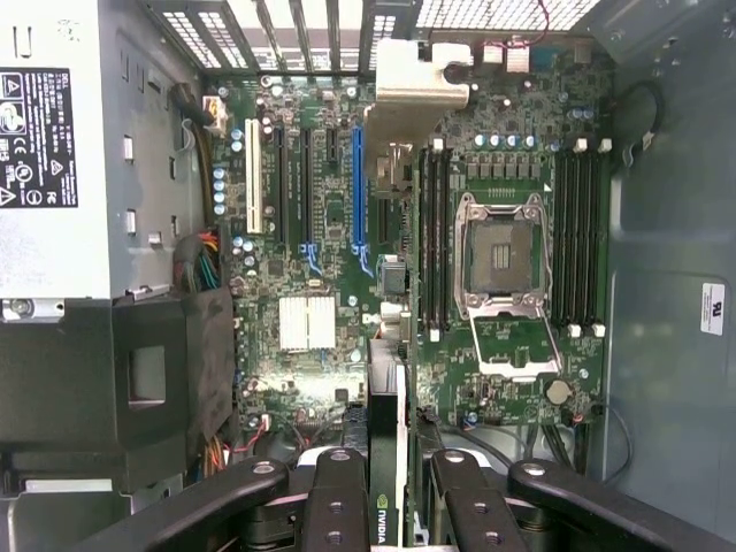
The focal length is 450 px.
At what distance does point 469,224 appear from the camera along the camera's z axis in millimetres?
367

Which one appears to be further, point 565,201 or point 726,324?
point 565,201

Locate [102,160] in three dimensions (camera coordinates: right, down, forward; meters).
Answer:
(-0.126, -0.058, 0.215)

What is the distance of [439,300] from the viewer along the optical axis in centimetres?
37.0

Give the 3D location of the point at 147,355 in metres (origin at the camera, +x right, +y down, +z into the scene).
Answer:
(-0.115, 0.039, 0.235)

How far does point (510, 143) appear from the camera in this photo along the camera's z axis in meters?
0.360

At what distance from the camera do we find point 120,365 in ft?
0.731

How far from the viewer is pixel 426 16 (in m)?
0.304

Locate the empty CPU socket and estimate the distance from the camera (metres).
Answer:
(500, 254), 0.370 metres

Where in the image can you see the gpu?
[389, 381]

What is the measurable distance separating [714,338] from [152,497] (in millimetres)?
348

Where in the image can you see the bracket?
[409,75]

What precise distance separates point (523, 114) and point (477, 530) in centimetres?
35.6

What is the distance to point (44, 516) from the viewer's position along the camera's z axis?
24.0 cm

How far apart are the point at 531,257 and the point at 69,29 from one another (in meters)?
0.334

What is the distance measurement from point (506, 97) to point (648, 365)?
0.232m

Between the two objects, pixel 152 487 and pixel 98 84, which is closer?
pixel 98 84

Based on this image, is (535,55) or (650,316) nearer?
(650,316)

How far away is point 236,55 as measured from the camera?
1.050ft

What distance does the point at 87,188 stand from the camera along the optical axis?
214mm
